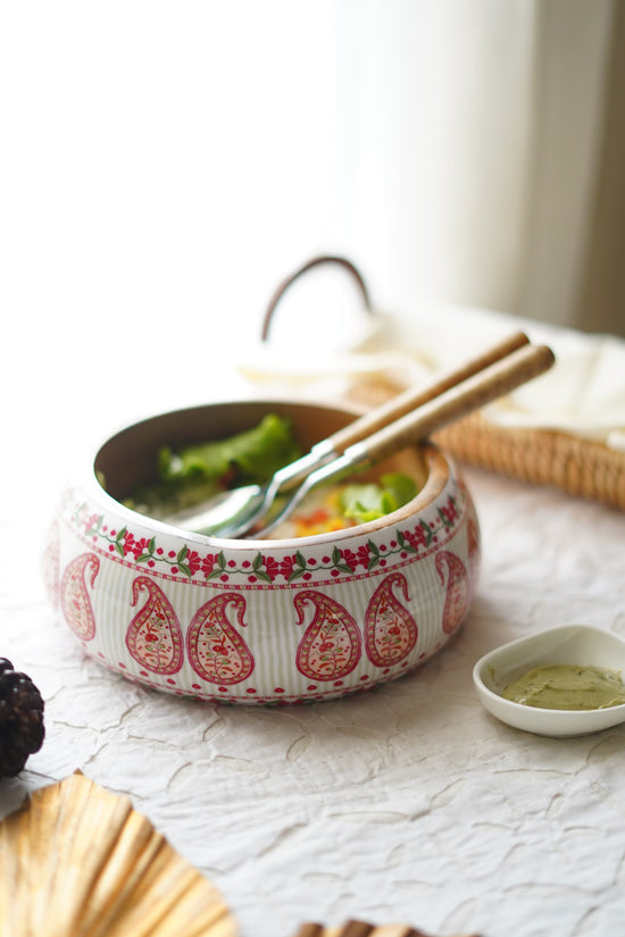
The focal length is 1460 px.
In the real world, the longest dimension of the bowl rim is about 190 mm.
Depth comparison of the bowl rim and the wooden utensil handle at pixel (419, 395): the farther is the wooden utensil handle.
The distance separating the bowl rim at pixel (359, 530) and the wooden utensil handle at pixel (419, 395) is roughly 154 mm.
